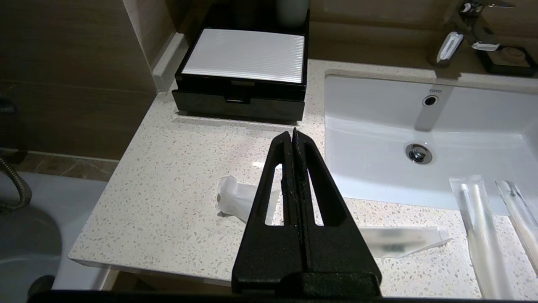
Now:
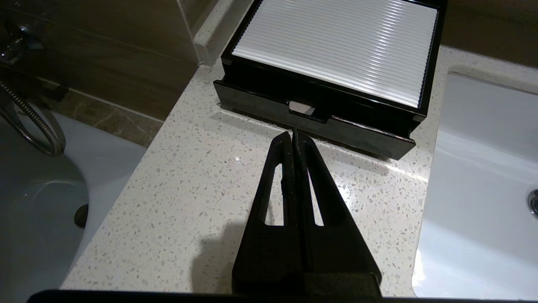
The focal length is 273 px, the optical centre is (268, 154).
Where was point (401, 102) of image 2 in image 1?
[291, 81]
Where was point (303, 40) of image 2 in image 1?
[226, 60]
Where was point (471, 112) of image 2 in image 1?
[351, 99]
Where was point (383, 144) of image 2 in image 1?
[288, 109]
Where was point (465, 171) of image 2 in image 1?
[361, 141]
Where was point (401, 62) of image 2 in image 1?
[287, 63]
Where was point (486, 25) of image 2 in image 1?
[341, 46]
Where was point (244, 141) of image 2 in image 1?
[199, 131]
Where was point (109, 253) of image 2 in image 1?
[109, 218]
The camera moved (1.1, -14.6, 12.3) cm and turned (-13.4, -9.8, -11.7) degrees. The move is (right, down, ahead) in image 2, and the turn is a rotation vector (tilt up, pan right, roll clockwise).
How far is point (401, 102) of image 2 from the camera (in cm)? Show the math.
Same point in image 1: (291, 81)
Lens distortion: small
Corrected for the turn = (291, 81) rotated by (13.4, 9.8, 11.7) degrees = (367, 15)
Disparity in y = 15 − 102 = -87 px
Pixels from centre = 15 − 154 = -139 px
Depth = (focal length × move down − pixels from centre × move ahead) ÷ disparity = (273 × (-14.6) − (-139) × 12.3) ÷ (-87) = (-3985.8 − (-1709.7)) ÷ (-87) = -2276.1 ÷ (-87) = 26.2 cm
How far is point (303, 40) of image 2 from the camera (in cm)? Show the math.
Same point in image 1: (226, 60)
Lens distortion: small
Corrected for the turn = (226, 60) rotated by (13.4, 9.8, 11.7) degrees = (300, -21)
Disparity in y = -21 − 40 = -61 px
Pixels from centre = -21 − 154 = -175 px
Depth = (focal length × move down − pixels from centre × move ahead) ÷ disparity = (273 × (-14.6) − (-175) × 12.3) ÷ (-61) = (-3985.8 − (-2152.5)) ÷ (-61) = -1833.3 ÷ (-61) = 30.1 cm
